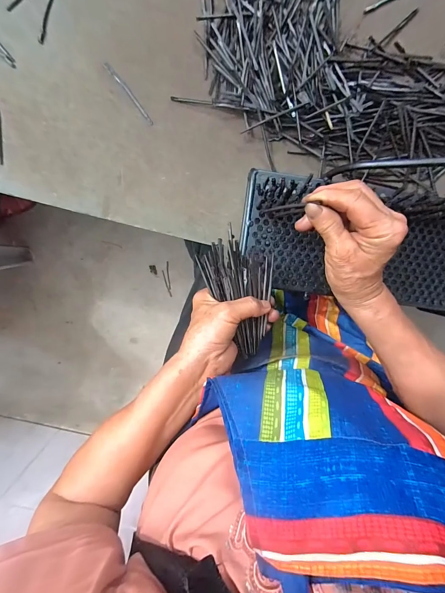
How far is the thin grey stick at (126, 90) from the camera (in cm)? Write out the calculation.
Edge pixels: (105, 62), (152, 124)
Real size ≈ 11.1 cm
Size in pixels = √((152 − 105)² + (124 − 62)²) = 78 px
Focal length ≈ 270 px
Depth = focal length × real size ÷ size in pixels = 270 × 11.1 ÷ 78 = 38.4 cm
